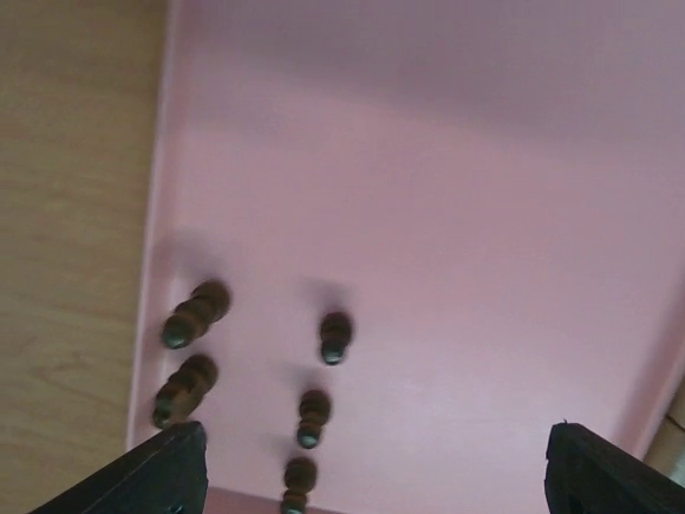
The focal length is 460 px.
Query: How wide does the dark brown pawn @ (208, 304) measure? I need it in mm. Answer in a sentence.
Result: Side to side, the width of the dark brown pawn @ (208, 304) is about 14 millimeters.
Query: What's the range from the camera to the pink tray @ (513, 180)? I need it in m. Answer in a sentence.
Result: The pink tray @ (513, 180) lies at roughly 0.179 meters from the camera.
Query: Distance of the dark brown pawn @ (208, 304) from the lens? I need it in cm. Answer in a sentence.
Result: The distance between the lens and the dark brown pawn @ (208, 304) is 18.0 centimeters.
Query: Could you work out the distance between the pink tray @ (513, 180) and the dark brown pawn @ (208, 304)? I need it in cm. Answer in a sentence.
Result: The distance of the pink tray @ (513, 180) from the dark brown pawn @ (208, 304) is about 12.8 centimeters.
